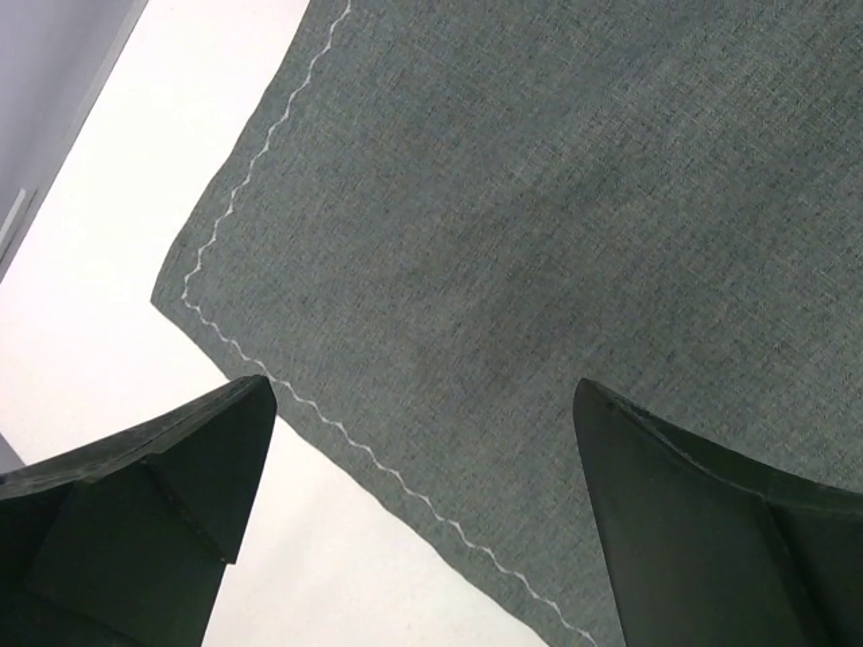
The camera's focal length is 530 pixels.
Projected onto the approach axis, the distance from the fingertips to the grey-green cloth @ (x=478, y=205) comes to 145 millimetres.
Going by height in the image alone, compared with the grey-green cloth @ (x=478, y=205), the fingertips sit lower.
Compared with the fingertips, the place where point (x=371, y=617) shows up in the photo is lower.
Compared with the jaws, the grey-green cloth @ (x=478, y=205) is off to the right.
